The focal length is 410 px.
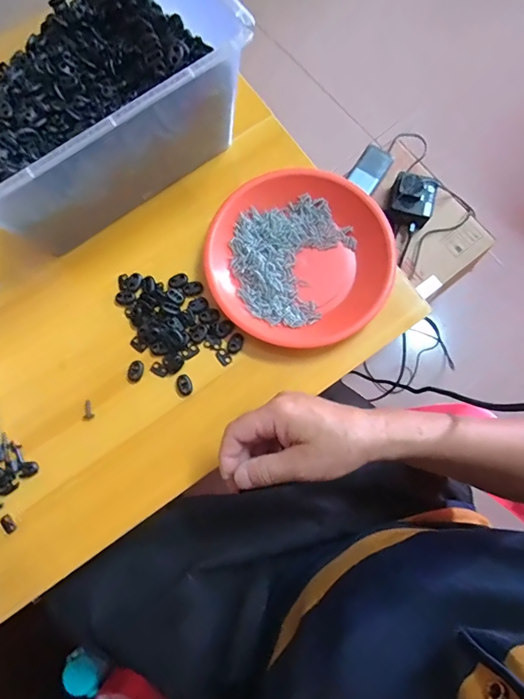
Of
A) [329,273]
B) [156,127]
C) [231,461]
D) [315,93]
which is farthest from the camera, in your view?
[315,93]

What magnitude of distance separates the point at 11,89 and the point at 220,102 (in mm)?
264

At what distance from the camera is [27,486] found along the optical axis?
41.0 cm

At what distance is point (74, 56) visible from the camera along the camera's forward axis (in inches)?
18.81

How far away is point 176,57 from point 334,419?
1.283 ft

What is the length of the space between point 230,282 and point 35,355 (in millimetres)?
224

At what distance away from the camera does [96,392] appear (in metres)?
0.43

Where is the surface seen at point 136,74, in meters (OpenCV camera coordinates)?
(-0.137, -0.301, 0.450)

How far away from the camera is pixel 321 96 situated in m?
1.13

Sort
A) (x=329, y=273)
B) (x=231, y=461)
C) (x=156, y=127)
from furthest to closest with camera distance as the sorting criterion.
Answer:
(x=329, y=273), (x=156, y=127), (x=231, y=461)

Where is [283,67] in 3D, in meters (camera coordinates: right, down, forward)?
(0.062, -0.793, 1.156)

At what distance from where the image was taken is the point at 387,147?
78.8 cm

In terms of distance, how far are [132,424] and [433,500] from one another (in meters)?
0.36

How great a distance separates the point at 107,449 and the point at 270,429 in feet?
0.62

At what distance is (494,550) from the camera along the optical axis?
1.029 feet

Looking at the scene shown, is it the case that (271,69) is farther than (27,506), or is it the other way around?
(271,69)

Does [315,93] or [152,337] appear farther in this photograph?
[315,93]

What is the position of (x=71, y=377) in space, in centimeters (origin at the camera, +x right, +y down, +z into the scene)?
(-20.1, 2.9, 43.5)

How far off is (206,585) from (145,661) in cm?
9.0

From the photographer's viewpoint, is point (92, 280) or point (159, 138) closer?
point (159, 138)

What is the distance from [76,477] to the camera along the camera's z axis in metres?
0.41

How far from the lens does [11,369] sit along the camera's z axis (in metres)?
0.43

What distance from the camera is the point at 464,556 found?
1.058 ft
